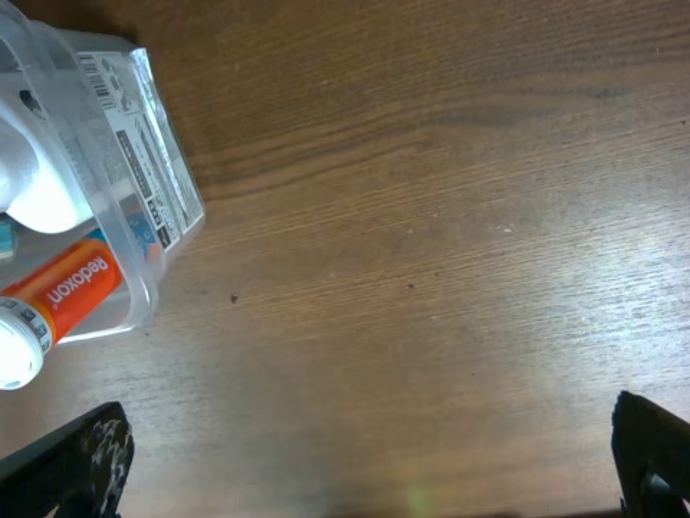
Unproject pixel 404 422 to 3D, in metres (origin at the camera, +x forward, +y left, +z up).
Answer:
(0.338, -0.044, -0.119)

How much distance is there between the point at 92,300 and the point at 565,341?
270mm

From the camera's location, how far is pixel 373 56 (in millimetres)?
238

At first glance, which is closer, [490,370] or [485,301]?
[485,301]

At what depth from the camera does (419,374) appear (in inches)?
12.58

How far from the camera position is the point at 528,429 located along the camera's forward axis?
13.00 inches

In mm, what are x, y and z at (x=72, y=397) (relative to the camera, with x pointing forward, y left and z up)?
(363, 211, -108)

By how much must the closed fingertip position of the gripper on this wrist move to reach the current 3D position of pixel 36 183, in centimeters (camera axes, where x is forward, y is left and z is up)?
(8.1, 11.7, 6.3)

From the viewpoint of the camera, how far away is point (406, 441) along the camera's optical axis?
34.6 centimetres

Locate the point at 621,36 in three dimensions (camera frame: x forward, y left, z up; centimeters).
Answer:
(22.2, -13.5, 10.8)

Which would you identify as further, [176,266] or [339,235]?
[176,266]

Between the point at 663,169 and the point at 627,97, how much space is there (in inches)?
1.79

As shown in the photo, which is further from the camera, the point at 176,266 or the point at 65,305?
the point at 176,266

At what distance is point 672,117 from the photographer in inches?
9.25

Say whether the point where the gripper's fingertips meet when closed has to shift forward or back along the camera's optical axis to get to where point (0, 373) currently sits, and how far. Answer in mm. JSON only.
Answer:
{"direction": "forward", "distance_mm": 71}

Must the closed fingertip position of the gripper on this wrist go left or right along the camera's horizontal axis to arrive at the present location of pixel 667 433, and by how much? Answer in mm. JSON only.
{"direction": "right", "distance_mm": 50}

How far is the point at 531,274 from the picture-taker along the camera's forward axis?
27.9cm

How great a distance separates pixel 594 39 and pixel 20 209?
266 millimetres

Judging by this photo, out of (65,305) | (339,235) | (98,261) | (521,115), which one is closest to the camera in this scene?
(65,305)

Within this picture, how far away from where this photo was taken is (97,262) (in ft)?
0.668

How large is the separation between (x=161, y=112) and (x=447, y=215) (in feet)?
0.543

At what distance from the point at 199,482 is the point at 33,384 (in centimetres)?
15.1

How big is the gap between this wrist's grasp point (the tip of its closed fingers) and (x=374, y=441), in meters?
0.275

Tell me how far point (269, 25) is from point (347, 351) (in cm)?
20.3

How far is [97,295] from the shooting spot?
200mm

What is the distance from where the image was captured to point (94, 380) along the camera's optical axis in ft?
1.157

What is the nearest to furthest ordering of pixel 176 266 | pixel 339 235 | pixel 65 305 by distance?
pixel 65 305, pixel 339 235, pixel 176 266
